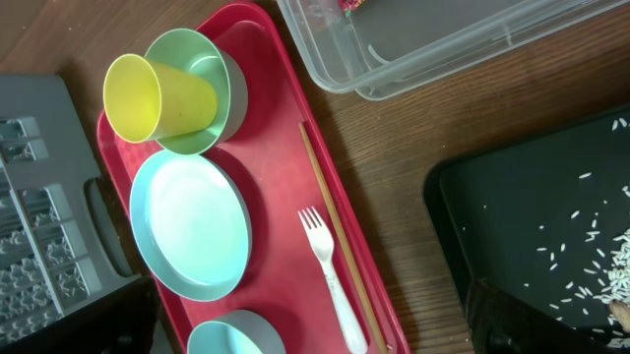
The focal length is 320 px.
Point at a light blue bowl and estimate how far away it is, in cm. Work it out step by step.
Position in the image: (221, 333)
Endpoints: (192, 331), (276, 331)
Apparent size = 276 − 192 = 84 px
True size ≈ 9.5 cm
Depth = focal length × true size / apparent size = 320 × 9.5 / 84 = 36.2 cm
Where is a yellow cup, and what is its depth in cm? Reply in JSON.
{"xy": [160, 99], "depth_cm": 26.3}
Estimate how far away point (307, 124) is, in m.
0.304
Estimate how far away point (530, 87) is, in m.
0.231
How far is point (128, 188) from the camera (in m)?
0.425
